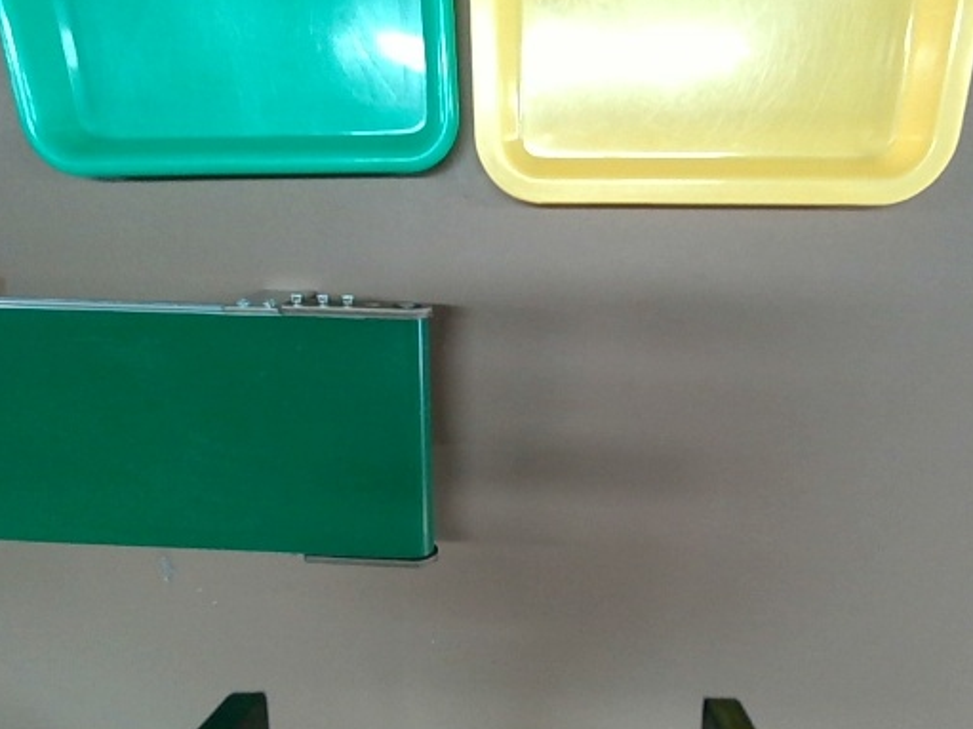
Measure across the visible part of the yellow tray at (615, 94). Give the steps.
True size ≈ 26.7 cm
Edge pixels: (475, 97), (966, 97)
Size in the image = 966 − 475 = 491 px
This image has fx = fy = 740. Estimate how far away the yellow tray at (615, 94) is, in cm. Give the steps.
Depth = focal length × true size / size in the image = 740 × 26.7 / 491 = 40.2 cm
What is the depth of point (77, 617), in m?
0.57
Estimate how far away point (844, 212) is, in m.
0.44
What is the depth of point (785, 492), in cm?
50.5
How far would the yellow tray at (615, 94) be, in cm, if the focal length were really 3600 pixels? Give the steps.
Depth = focal length × true size / size in the image = 3600 × 26.7 / 491 = 195.8 cm
